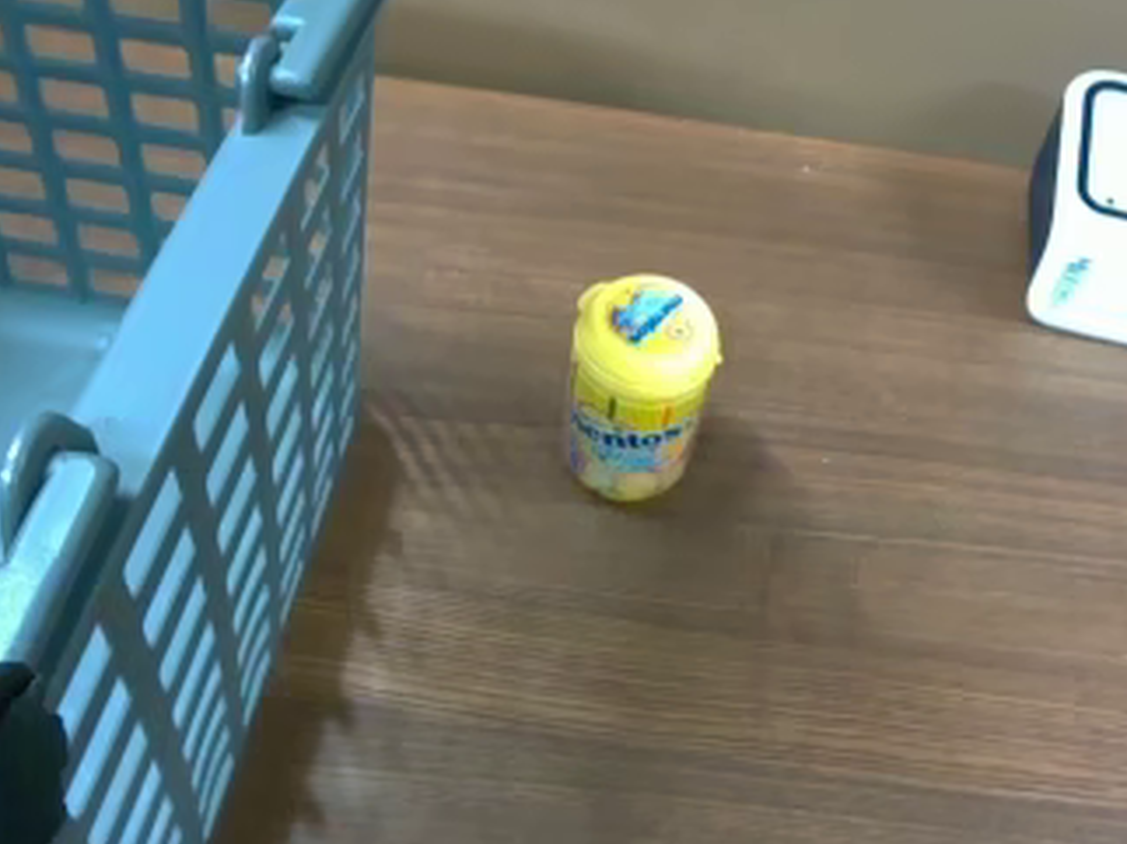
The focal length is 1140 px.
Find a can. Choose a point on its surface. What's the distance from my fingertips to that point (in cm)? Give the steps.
Where the fingertips would meet: at (615, 723), depth ≈ 9.5 cm
Can: at (645, 334), depth ≈ 43.6 cm
Ahead = object depth - fingertip depth = 43.6 - 9.5 = 34.1 cm
Right of the fingertips ≈ 0.8 cm
Down from the fingertips ≈ -2.9 cm
Straight-line distance = √(ahead² + right² + down²) = √(34.1² + 0.8² + (-2.9)²) = 34.2 cm
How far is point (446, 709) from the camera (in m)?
0.426
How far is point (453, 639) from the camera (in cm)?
44.4
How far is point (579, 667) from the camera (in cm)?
44.2
